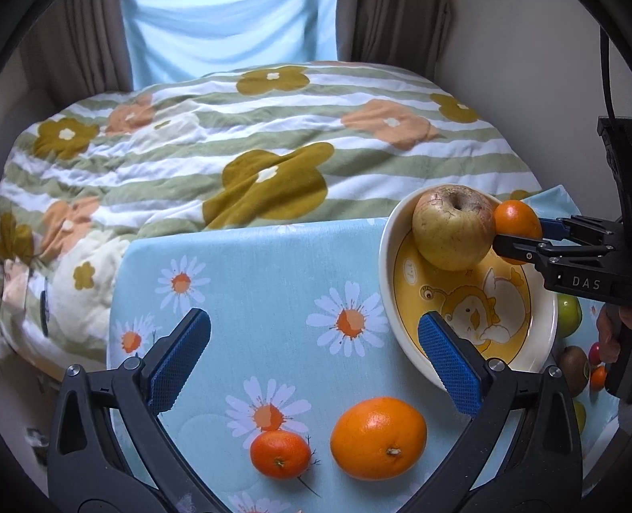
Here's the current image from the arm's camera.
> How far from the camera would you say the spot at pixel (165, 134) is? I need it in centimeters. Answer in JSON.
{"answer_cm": 56.7}
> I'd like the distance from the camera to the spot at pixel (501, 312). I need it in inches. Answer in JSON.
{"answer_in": 7.0}
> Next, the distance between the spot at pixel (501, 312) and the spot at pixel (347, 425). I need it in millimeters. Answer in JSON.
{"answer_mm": 171}
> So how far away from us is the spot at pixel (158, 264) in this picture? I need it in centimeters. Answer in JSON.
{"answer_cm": 19.5}
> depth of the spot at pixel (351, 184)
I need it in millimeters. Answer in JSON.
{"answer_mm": 482}
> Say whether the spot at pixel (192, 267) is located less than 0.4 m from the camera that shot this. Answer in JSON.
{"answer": true}
